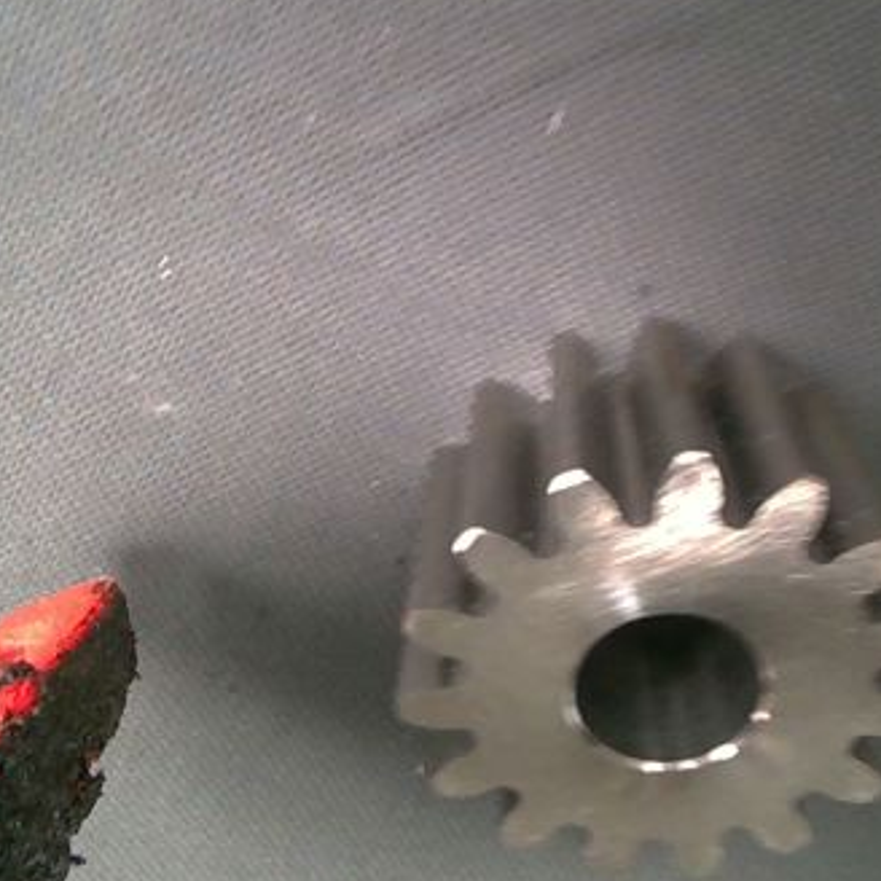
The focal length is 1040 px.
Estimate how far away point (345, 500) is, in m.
0.10
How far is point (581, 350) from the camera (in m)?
0.10
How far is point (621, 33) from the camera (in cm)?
8.7
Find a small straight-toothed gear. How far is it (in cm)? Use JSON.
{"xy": [611, 678], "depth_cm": 8.9}
